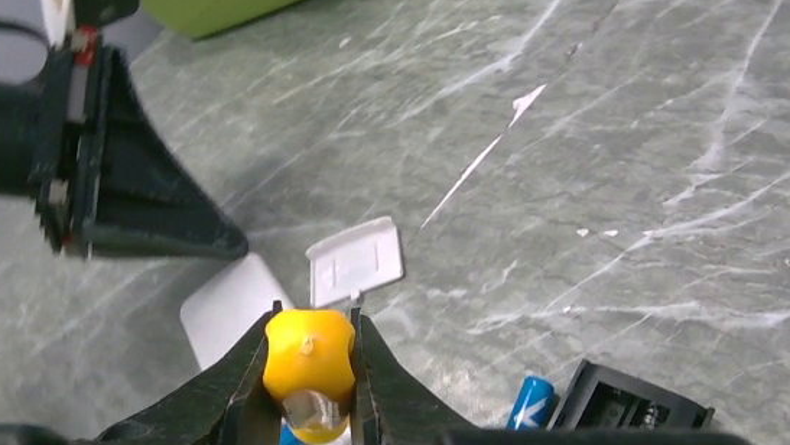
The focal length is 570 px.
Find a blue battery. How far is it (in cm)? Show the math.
Location: (532, 411)
Edges: (517, 400), (551, 413)
Size in pixels = √((551 − 517)² + (413 − 400)²) = 36 px
Real size ≈ 1.2 cm
Distance = focal length × real size / size in pixels = 570 × 1.2 / 36 = 19.0 cm
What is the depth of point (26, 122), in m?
0.259
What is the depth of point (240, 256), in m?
0.306
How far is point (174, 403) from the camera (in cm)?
8.8
